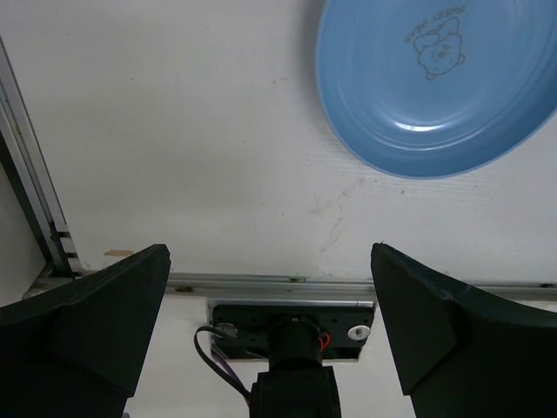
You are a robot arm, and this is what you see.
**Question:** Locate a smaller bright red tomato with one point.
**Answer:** I can't see the smaller bright red tomato here.

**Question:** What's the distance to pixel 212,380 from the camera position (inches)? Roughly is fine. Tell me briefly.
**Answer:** 19 in.

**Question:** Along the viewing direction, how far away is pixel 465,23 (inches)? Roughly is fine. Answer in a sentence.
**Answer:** I'd say 10 in.

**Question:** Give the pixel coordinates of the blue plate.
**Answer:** 435,87

